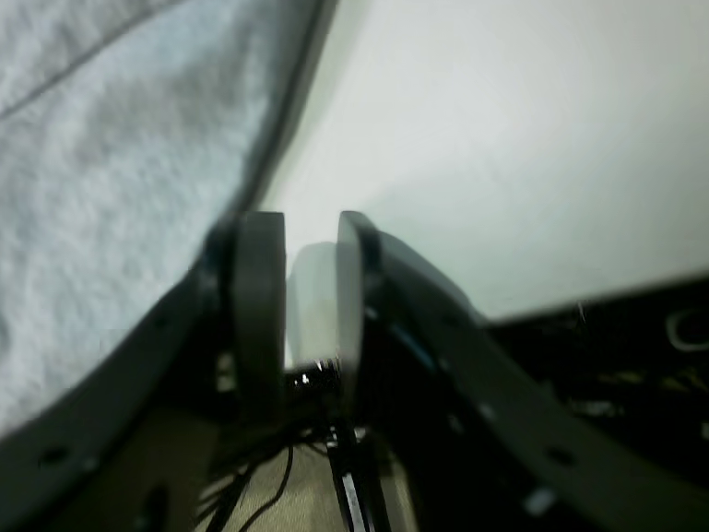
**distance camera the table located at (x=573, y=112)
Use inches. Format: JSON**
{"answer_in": 4.4}

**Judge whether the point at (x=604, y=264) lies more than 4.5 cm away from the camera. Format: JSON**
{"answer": true}

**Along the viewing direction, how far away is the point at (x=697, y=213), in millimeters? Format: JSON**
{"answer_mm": 102}

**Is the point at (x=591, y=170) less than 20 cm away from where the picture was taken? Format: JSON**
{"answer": true}

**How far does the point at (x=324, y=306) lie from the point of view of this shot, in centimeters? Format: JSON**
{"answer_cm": 12.7}

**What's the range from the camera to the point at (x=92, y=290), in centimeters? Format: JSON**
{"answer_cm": 16.7}

